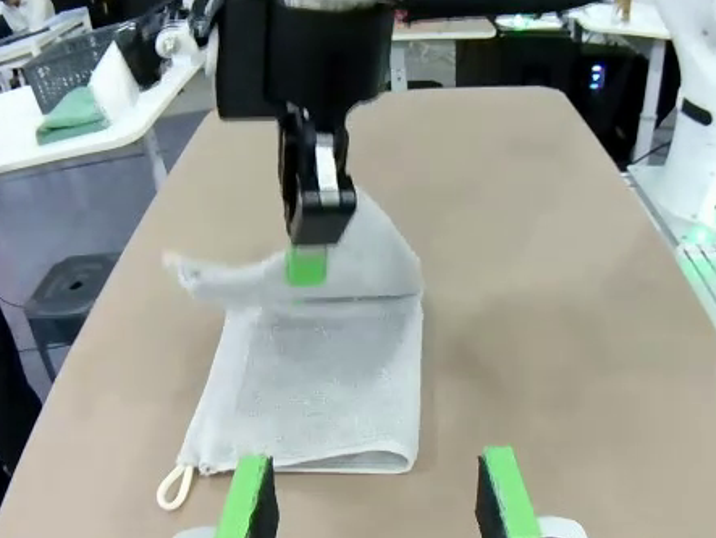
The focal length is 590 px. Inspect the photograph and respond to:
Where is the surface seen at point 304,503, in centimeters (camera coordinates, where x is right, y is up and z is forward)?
(-3.6, -15.4, 36.5)

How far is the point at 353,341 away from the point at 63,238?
2.438 metres

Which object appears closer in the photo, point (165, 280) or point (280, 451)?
point (280, 451)

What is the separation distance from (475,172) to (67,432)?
1.749ft

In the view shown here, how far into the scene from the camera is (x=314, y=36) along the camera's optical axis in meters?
0.254

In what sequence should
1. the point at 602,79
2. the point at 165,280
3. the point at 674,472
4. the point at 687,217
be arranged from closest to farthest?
the point at 674,472, the point at 165,280, the point at 687,217, the point at 602,79

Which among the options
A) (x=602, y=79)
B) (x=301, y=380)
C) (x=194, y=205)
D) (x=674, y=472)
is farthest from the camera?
(x=602, y=79)

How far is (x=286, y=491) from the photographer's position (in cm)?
37.2

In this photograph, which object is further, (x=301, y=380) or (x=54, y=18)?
(x=54, y=18)

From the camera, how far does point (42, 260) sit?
237.3cm

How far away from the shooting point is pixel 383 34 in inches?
10.58

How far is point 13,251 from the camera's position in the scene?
2.482m

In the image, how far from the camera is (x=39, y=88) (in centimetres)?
114.1

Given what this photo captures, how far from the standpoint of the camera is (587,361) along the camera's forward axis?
17.34 inches

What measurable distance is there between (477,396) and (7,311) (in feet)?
7.478

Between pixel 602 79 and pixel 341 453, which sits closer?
pixel 341 453

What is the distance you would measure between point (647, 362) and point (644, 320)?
0.053 meters

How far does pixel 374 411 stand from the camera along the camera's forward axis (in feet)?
1.385

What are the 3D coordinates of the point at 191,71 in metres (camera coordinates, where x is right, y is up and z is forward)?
(-0.379, 0.454, 1.257)

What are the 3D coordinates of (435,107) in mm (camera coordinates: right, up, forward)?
(118, 251, 878)

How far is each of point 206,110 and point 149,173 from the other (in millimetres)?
810

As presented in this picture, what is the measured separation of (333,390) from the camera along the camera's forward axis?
441mm

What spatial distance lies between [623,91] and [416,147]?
1747 mm
